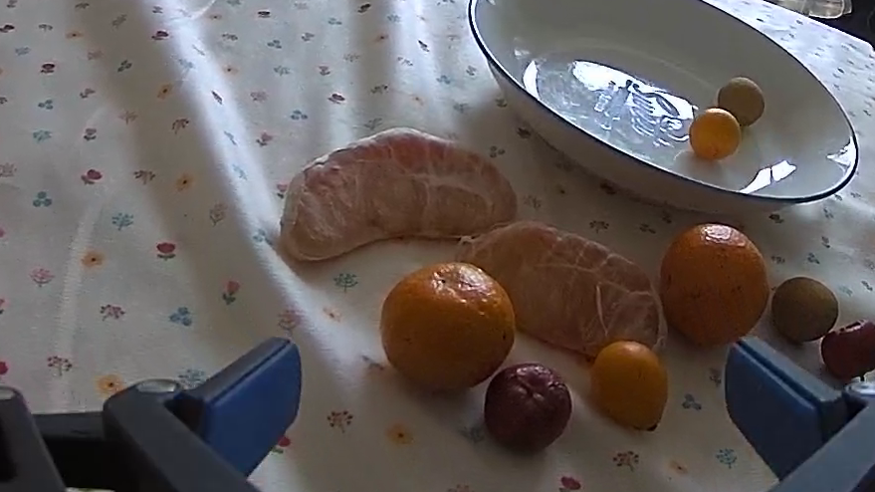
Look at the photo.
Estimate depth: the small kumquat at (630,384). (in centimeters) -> About 22 cm.
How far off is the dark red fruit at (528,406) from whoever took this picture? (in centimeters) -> I'd say 20 cm.
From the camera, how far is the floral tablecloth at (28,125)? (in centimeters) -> It's roughly 25 cm from the lens.
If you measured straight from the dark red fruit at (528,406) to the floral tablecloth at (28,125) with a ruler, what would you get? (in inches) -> Somewhere around 9 in.
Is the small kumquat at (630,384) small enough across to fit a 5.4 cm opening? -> yes
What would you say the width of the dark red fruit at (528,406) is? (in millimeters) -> My estimate is 26 mm.
